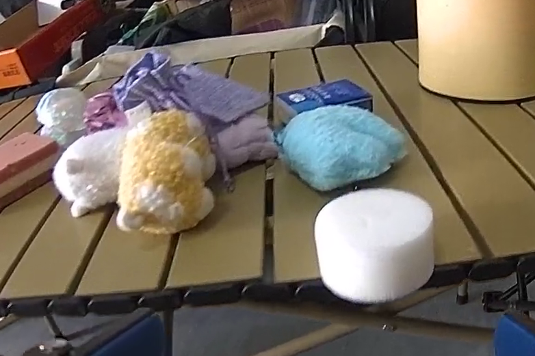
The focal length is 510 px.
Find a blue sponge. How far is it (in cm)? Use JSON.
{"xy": [341, 146], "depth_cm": 34.0}
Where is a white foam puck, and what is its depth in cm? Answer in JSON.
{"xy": [373, 244], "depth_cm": 23.7}
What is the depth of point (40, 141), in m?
0.417
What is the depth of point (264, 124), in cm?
40.4
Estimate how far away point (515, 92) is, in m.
0.471
